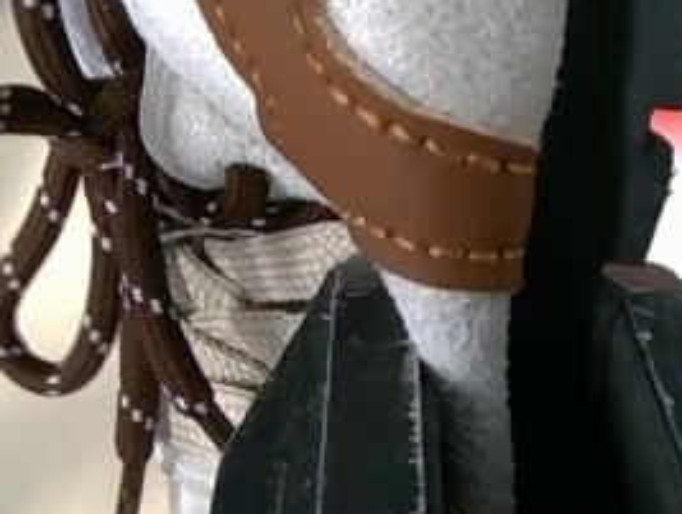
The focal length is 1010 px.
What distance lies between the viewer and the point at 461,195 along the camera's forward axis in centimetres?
6.8

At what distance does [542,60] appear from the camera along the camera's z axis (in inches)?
2.66

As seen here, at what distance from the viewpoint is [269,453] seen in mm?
68

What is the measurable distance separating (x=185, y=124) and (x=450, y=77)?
5.5cm

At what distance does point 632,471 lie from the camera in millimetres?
71

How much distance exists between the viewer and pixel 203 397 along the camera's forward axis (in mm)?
131

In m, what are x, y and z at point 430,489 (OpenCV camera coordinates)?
(0.006, 0.014, 0.063)

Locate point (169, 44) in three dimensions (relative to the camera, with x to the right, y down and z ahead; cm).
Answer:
(-1.3, -1.6, 7.7)

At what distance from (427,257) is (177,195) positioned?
5.9 centimetres

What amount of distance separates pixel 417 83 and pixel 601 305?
0.086 feet

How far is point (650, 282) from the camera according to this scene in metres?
0.081

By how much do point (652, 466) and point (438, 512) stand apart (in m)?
0.015

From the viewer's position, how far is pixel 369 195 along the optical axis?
0.069 metres

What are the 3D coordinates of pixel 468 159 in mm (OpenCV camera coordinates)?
(9, -7, 67)

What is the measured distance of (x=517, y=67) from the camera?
0.218ft

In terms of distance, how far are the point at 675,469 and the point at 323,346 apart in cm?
2.6

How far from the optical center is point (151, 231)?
4.93 inches

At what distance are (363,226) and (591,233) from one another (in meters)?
0.020
